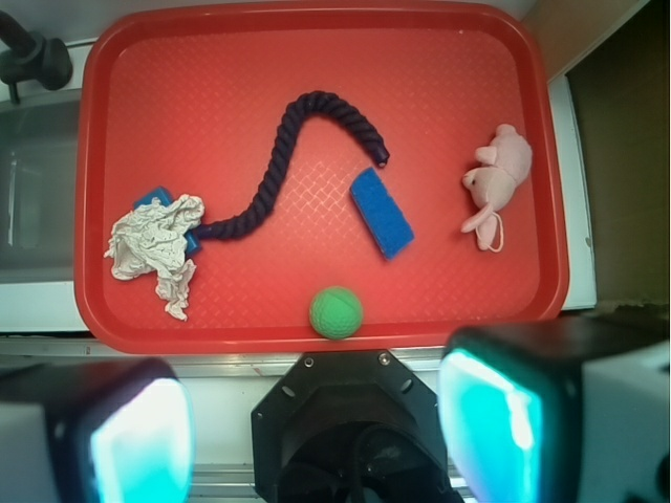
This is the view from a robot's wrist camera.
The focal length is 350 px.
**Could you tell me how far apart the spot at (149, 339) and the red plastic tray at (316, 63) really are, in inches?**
Around 11 inches, point to point.

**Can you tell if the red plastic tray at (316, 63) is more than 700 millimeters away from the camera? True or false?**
false

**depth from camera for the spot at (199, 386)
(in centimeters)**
Roughly 28 centimeters from the viewpoint.

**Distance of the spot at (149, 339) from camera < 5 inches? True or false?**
false

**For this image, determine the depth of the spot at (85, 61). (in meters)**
I'd estimate 0.30 meters.

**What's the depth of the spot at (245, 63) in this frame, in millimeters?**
The camera is 300 millimeters from the spot at (245, 63).

